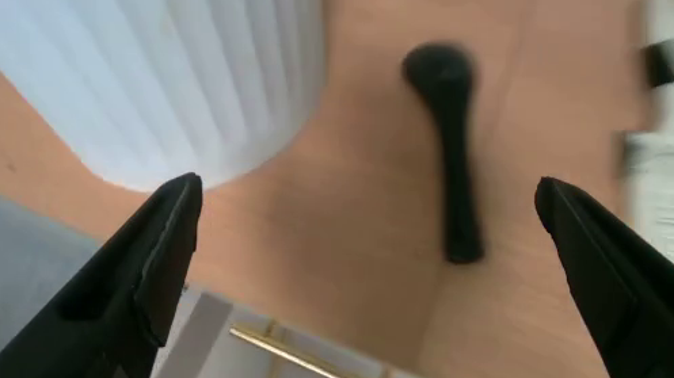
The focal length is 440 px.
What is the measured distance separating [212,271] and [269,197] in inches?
2.01

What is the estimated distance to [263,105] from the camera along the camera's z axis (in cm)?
21.4

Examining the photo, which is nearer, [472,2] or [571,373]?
[571,373]

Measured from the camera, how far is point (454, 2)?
31.8 cm

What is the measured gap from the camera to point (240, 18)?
16.5 cm

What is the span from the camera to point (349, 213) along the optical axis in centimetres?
24.9

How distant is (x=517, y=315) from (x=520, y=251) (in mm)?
36

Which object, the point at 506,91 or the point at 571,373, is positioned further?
the point at 506,91

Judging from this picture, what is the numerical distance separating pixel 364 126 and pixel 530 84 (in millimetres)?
125

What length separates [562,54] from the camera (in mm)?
321

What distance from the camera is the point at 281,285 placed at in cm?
22.9

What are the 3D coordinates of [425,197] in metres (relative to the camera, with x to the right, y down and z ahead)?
(0.050, 0.005, 0.254)

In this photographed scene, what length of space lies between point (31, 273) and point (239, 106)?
108.2cm

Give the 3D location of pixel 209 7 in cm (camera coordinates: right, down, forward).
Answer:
(-4.4, -6.2, 15.3)

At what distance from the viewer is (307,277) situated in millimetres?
231

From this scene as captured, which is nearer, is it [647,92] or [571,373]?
[571,373]

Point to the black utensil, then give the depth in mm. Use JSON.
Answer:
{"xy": [453, 147], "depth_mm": 255}

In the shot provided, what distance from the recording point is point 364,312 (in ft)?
0.731

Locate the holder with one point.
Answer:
(166,50)
